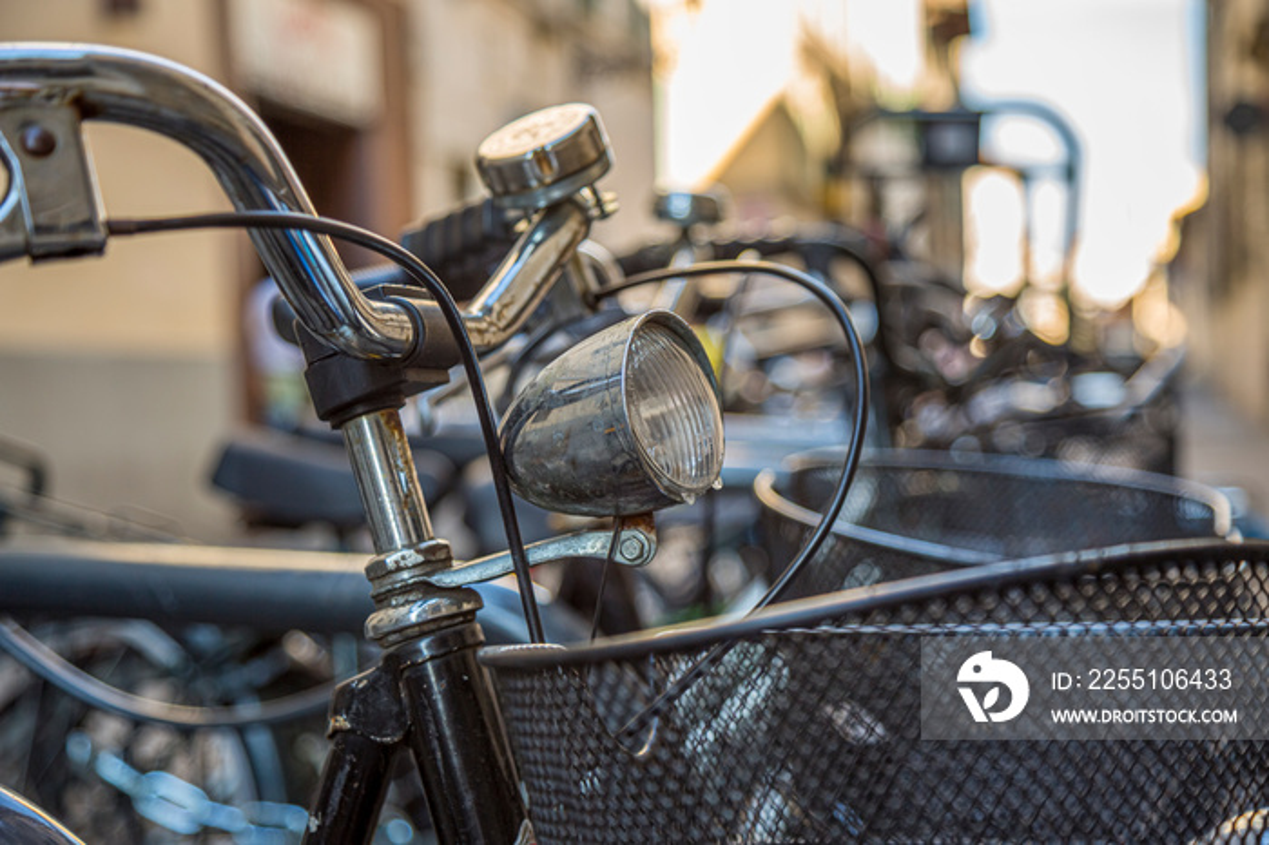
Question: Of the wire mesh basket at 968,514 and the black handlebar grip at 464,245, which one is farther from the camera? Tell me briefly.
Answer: It would be the wire mesh basket.

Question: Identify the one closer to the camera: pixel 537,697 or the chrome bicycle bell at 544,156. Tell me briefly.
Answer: The nearer one is pixel 537,697.

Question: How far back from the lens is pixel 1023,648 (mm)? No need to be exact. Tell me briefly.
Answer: Approximately 703 mm.

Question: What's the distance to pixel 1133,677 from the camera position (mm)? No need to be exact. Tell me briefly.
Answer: About 706 mm.

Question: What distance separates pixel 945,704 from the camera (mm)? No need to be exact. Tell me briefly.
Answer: The camera is 710 mm from pixel 945,704.

